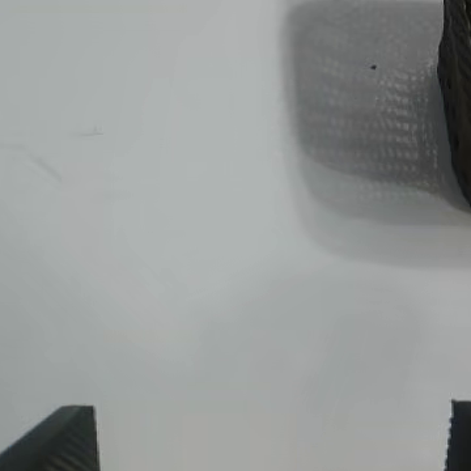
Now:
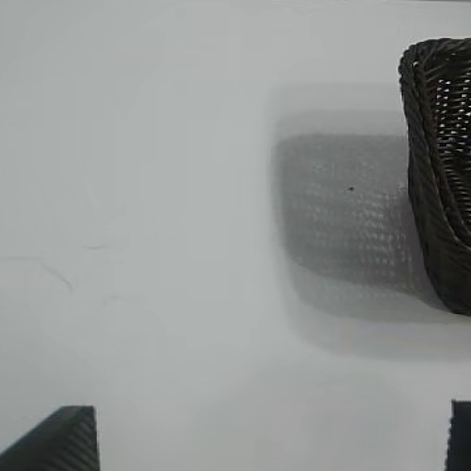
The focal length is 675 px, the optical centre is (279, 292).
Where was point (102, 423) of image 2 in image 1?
[99, 332]
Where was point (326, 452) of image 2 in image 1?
[336, 366]
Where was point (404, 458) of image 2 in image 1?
[418, 374]
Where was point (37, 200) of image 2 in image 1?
[18, 75]
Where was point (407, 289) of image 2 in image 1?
[430, 188]
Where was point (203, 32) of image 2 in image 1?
out of view
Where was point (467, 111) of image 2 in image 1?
out of view
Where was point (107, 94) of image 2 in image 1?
out of view
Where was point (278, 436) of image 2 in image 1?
[285, 349]
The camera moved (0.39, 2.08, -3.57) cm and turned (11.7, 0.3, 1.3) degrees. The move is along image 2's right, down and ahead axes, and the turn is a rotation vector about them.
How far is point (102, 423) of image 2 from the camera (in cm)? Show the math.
Match in image 1: (99, 332)
Lens distortion: small
Without the rotation = (99, 332) rotated by (-11.7, -0.3, -1.3) degrees = (91, 479)
Disparity in y = 479 - 423 = 56 px
Pixels from centre = 479 - 292 = 187 px
Depth = (focal length * move down - pixels from centre * move ahead) / disparity = (675 * 2.08 - 187 * (-3.57)) / 56 = (1404 - (-667.59)) / 56 = 2071.59 / 56 = 37.0 cm
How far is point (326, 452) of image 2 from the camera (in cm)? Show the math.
Match in image 1: (336, 366)
Lens distortion: small
Without the rotation = (336, 366) rotated by (-11.7, -0.3, -1.3) degrees = (338, 509)
Disparity in y = 509 - 452 = 57 px
Pixels from centre = 509 - 292 = 217 px
Depth = (focal length * move down - pixels from centre * move ahead) / disparity = (675 * 2.08 - 217 * (-3.57)) / 57 = (1404 - (-774.69)) / 57 = 2178.69 / 57 = 38.2 cm
